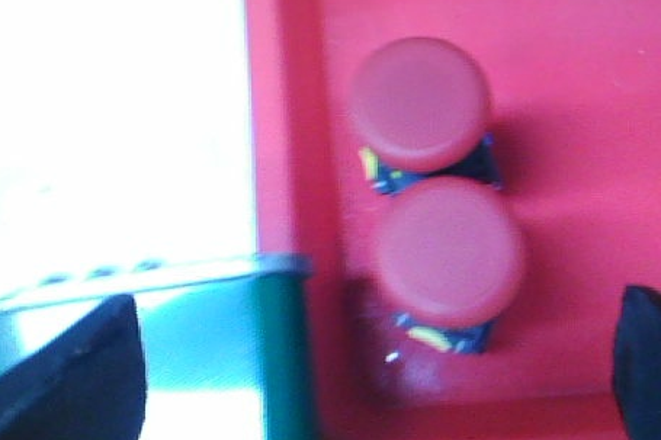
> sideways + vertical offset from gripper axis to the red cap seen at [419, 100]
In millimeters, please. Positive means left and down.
(-7, -18)
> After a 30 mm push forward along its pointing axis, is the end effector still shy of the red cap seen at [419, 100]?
yes
